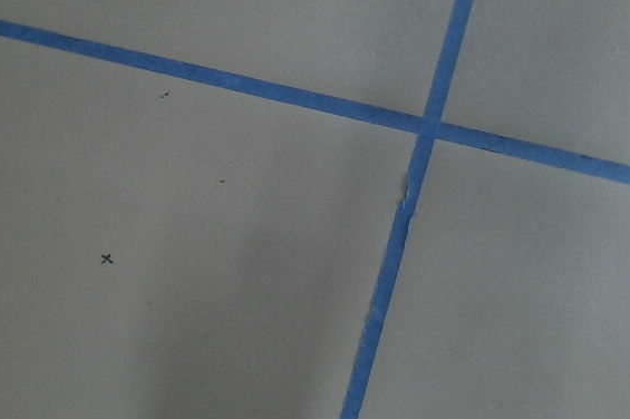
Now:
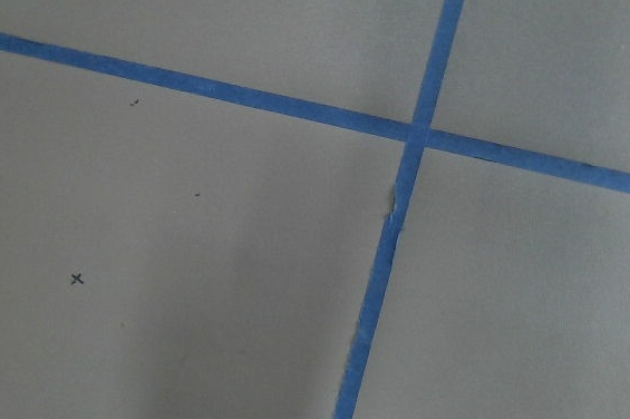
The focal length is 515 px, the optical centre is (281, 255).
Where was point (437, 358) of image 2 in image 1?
[446, 335]
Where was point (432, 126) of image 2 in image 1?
[442, 119]
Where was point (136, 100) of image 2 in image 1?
[166, 93]
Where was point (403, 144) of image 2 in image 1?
[415, 135]
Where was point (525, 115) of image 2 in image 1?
[528, 110]
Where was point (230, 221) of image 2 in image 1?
[252, 205]
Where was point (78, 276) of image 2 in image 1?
[108, 257]
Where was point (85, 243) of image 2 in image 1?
[115, 225]
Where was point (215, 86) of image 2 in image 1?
[240, 80]
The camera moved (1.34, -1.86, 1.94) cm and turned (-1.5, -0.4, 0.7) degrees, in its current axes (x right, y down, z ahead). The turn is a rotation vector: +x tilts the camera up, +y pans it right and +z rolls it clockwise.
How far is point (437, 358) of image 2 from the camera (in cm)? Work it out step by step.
In image 1: (446, 335)
Lens distortion: small
Corrected for the turn = (446, 335) rotated by (1.5, 0.4, -0.7) degrees = (450, 319)
Parallax in y = 319 − 358 = -39 px
Pixels from centre = 319 − 255 = 64 px
Depth = (focal length × move down − pixels from centre × move ahead) ÷ parallax = (515 × (-1.86) − 64 × 1.94) ÷ (-39) = (-957.9 − 124.16) ÷ (-39) = -1082.06 ÷ (-39) = 27.7 cm
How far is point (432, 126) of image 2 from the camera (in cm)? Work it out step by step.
In image 1: (442, 119)
Lens distortion: small
Corrected for the turn = (442, 119) rotated by (1.5, 0.4, -0.7) degrees = (445, 102)
Parallax in y = 102 − 126 = -24 px
Pixels from centre = 102 − 255 = -153 px
Depth = (focal length × move down − pixels from centre × move ahead) ÷ parallax = (515 × (-1.86) − (-153) × 1.94) ÷ (-24) = (-957.9 − (-296.82)) ÷ (-24) = -661.08 ÷ (-24) = 27.5 cm
